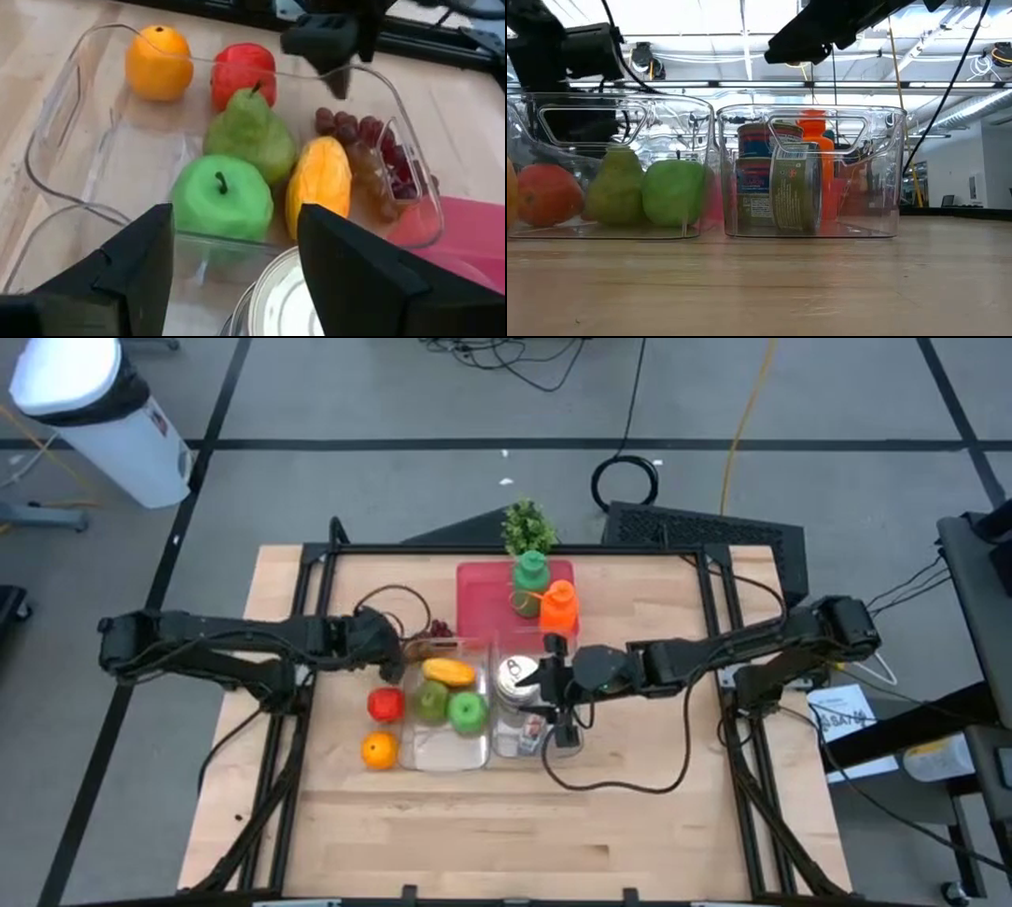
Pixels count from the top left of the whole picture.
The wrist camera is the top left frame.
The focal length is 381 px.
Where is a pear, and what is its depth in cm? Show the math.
Pixel: (251, 140)
Edges: (217, 114), (295, 152)
Size in the image = sqrt((295 - 217)^2 + (152 - 114)^2) = 87 px
Actual size: about 7.1 cm
Depth = focal length * actual size / size in the image = 381 * 7.1 / 87 = 31.1 cm
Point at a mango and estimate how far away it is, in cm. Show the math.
Pixel: (316, 185)
Edges: (287, 188), (350, 188)
Size in the image = 350 - 287 = 63 px
Actual size: about 4.9 cm
Depth = focal length * actual size / size in the image = 381 * 4.9 / 63 = 29.6 cm
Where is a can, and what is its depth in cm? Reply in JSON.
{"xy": [290, 314], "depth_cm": 16.4}
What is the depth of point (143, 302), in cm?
7.1
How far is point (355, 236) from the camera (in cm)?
8.1
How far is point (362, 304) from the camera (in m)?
0.071
